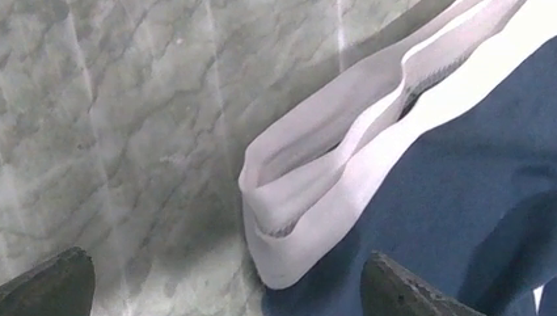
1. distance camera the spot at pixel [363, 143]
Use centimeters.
15.0
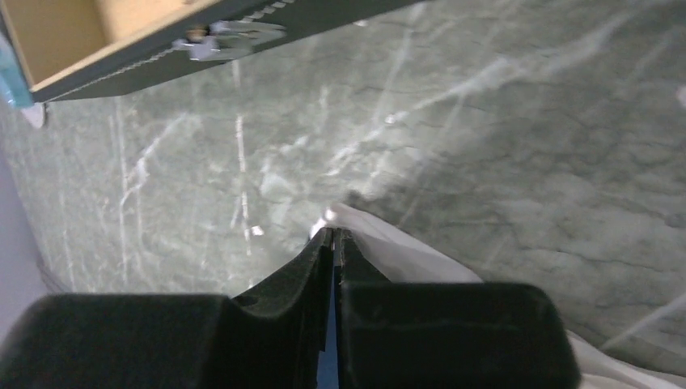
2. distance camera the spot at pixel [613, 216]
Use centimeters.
9.7
